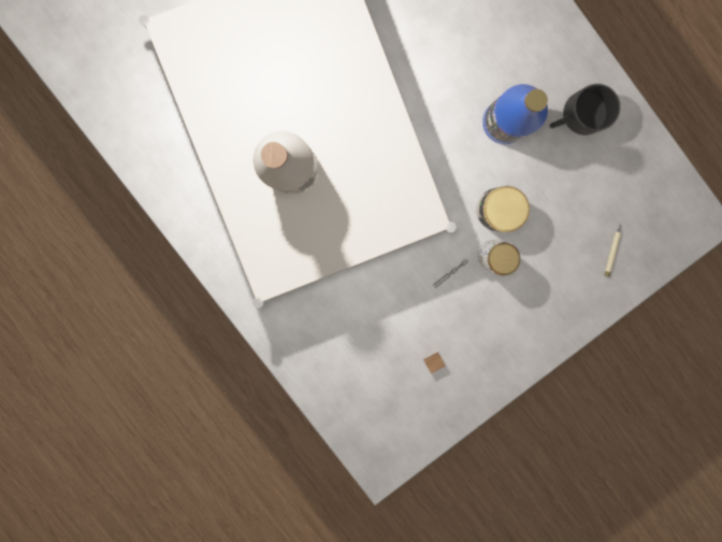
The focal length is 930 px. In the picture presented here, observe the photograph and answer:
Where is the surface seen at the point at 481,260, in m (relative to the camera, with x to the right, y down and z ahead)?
(0.199, -0.017, 1.521)

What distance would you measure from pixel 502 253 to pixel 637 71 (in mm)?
1099

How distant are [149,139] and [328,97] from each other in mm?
366

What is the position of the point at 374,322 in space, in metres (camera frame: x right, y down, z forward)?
(0.023, 0.087, 1.585)

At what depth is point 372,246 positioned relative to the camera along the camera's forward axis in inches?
54.37

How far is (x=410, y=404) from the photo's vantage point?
1.593 m

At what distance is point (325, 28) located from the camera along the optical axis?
4.471ft

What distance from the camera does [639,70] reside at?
231.2cm

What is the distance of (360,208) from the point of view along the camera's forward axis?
1378 mm

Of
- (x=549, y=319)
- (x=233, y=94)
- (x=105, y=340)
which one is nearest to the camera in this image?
(x=233, y=94)

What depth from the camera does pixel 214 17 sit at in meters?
1.363

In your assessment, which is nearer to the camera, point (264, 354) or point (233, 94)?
point (233, 94)

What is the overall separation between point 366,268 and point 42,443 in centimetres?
121.6

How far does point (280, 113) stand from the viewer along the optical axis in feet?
4.496

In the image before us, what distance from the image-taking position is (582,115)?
1559 mm

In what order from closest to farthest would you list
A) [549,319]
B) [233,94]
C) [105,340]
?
[233,94] < [549,319] < [105,340]

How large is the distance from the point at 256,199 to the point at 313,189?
8.5cm

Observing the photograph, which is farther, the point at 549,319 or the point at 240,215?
the point at 549,319

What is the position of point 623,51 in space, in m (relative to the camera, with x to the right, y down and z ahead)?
(0.661, -0.553, 2.309)

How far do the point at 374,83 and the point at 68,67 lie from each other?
21.43 inches

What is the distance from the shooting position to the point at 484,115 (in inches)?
60.94

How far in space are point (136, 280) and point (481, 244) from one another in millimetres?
1090

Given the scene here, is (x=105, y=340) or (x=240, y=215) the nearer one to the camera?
(x=240, y=215)
